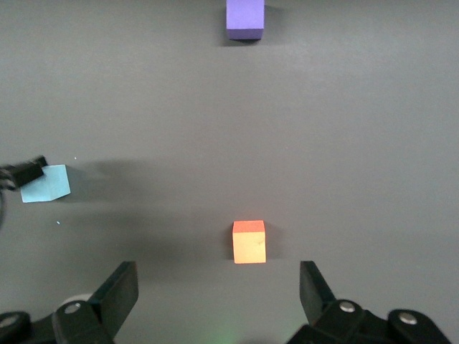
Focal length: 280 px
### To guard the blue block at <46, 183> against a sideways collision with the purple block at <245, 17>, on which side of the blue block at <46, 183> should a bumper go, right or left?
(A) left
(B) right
B

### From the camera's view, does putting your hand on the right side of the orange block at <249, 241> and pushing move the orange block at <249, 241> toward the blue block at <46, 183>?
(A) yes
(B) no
A

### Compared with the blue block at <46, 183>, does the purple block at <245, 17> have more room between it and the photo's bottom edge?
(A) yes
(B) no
A

